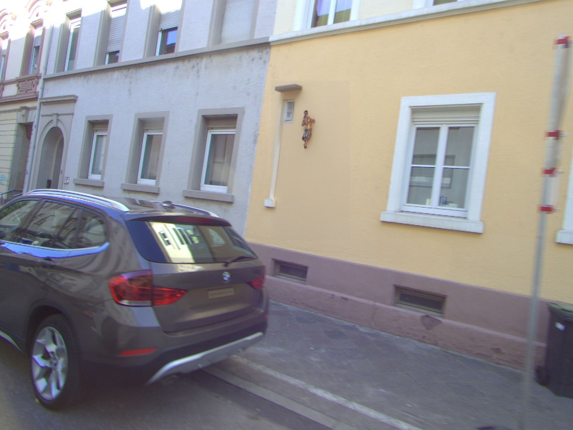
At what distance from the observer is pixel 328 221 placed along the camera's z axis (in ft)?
20.0

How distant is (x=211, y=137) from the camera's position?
8.19 meters

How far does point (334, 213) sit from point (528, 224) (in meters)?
2.84

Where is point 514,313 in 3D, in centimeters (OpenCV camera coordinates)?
(298, 124, 440)

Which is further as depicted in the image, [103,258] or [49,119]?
[49,119]

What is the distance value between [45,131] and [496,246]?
1324 cm

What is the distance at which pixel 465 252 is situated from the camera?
15.9 ft

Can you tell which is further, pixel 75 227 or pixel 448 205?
pixel 448 205

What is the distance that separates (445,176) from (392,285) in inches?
77.3

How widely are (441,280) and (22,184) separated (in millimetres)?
14523

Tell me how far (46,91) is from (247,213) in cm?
948

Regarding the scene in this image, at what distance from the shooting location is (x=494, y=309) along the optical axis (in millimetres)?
4531

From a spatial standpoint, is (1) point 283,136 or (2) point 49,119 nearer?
(1) point 283,136

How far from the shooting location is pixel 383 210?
5580mm

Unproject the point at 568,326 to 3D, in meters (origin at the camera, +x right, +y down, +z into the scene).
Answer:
(3.06, 1.16, 3.61)

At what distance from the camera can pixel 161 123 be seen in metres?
9.06

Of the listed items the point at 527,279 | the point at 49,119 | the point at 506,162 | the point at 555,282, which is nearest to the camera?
the point at 555,282

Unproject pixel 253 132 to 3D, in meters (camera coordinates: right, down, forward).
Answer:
(-0.66, -1.59, 7.21)

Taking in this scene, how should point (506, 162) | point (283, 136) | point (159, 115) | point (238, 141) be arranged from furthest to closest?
point (159, 115) > point (238, 141) > point (283, 136) > point (506, 162)

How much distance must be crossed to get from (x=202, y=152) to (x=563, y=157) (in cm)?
704

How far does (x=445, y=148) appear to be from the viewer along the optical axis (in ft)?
17.5

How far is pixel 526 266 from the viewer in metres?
4.43

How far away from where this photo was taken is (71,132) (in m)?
11.1
